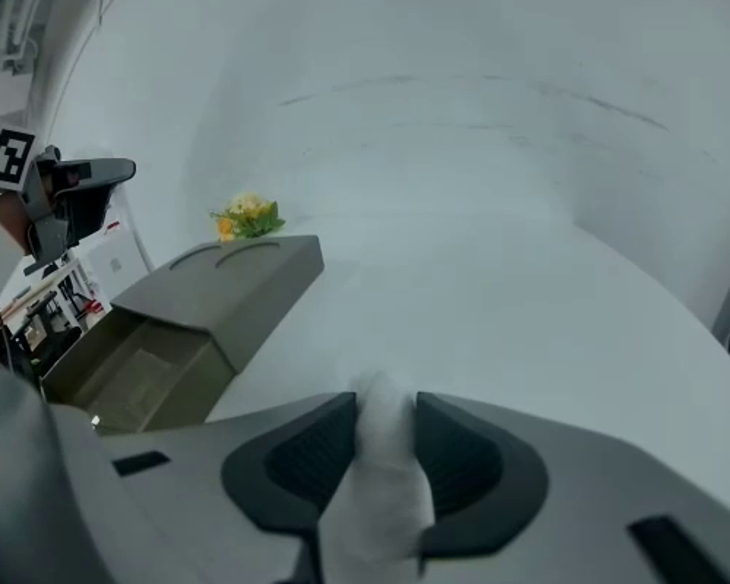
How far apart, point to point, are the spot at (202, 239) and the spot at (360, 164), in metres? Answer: It's about 0.654 metres.
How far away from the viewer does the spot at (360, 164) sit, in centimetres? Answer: Close to 47.6 centimetres.
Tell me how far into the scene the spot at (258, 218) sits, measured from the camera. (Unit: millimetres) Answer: Approximately 459 millimetres.
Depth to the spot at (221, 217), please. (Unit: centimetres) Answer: Looks like 42.2 centimetres.
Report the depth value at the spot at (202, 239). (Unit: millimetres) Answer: 728 millimetres or so.
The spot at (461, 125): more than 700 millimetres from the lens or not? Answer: no
